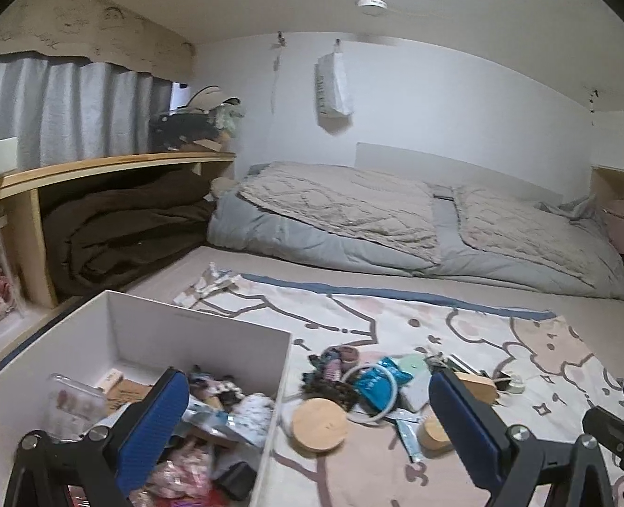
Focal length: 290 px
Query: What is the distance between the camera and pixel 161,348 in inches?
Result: Approximately 12.8 in.
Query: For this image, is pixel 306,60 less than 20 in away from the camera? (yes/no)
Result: no
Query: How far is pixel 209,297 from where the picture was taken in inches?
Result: Its depth is about 22.1 in.
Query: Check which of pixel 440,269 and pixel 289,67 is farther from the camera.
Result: I'd go with pixel 289,67.
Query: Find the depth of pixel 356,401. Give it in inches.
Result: The depth is 13.7 in.
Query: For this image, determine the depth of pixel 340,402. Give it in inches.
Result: Around 12.7 in.
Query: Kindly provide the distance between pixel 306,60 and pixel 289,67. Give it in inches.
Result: Around 3.3 in, point to point.
